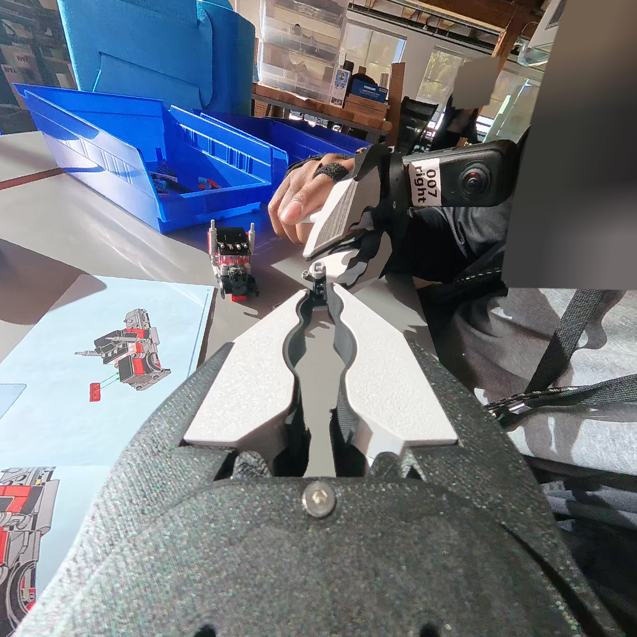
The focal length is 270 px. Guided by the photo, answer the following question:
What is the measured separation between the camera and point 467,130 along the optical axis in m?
2.88

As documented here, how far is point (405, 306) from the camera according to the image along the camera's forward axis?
0.36 metres

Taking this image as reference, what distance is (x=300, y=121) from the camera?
0.78 m

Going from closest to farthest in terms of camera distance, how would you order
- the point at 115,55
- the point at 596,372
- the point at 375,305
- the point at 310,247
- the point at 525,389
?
the point at 310,247
the point at 596,372
the point at 525,389
the point at 375,305
the point at 115,55

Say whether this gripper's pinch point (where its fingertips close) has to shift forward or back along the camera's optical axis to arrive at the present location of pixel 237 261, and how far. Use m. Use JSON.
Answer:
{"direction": "forward", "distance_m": 0.137}

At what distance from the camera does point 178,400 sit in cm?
7.4

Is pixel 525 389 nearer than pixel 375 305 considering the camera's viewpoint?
Yes

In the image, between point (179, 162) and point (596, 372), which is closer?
point (596, 372)

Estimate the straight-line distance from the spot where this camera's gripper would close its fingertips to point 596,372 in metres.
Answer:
0.22

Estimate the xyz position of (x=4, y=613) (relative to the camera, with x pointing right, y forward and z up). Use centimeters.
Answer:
(-11.5, 9.8, -10.8)

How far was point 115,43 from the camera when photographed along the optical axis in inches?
20.04

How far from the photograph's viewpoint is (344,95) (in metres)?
1.43

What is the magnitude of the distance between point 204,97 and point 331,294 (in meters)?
0.67

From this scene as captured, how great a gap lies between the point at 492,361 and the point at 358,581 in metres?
0.32

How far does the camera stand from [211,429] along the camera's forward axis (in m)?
0.07

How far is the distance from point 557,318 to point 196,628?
309 millimetres

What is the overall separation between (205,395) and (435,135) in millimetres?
4326

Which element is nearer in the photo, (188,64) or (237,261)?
(237,261)

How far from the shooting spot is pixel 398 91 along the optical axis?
1.59 metres

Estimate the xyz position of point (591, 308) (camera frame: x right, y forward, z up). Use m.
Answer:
(0.208, 0.204, 0.007)

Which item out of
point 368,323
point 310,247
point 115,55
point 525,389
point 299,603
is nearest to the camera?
point 299,603

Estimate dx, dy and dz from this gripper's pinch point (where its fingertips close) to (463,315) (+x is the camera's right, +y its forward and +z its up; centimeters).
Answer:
(20.1, 21.7, -1.1)

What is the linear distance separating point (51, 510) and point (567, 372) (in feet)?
1.11

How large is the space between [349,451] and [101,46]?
2.700ft

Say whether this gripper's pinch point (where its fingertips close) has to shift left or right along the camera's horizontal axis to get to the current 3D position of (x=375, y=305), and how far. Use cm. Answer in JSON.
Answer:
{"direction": "right", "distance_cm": 7.5}

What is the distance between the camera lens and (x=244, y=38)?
567 millimetres

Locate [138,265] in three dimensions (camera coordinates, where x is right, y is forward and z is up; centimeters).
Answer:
(-20.2, 29.9, 6.0)
